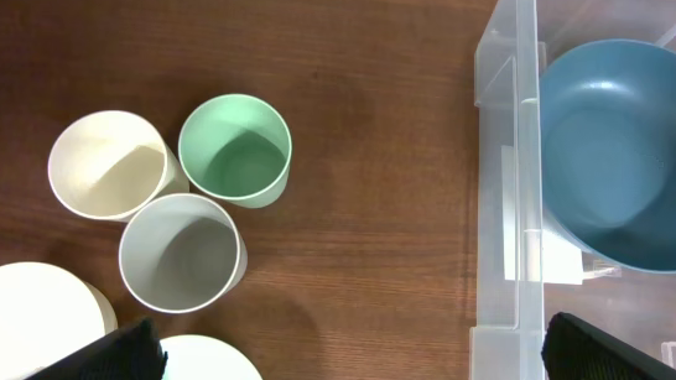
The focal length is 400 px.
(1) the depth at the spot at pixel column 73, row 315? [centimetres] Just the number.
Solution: 32.2
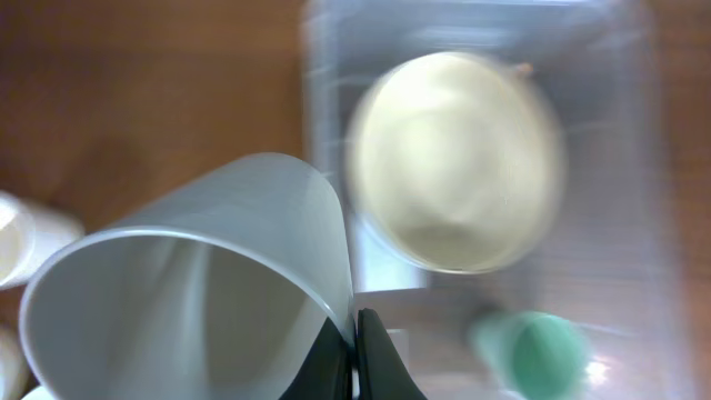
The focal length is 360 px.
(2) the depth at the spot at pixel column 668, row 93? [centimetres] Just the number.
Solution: 44.7
